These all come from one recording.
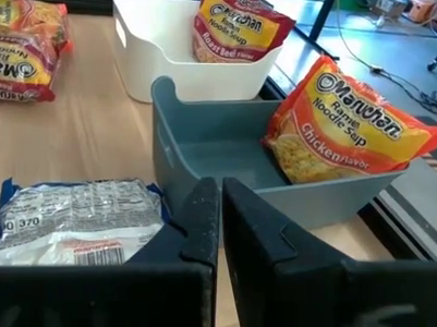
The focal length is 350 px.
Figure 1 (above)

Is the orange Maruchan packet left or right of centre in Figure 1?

right

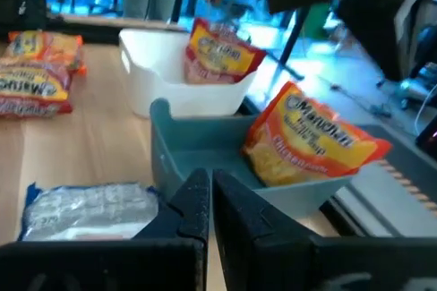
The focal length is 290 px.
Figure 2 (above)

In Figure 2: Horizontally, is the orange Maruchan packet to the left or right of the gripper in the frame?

right

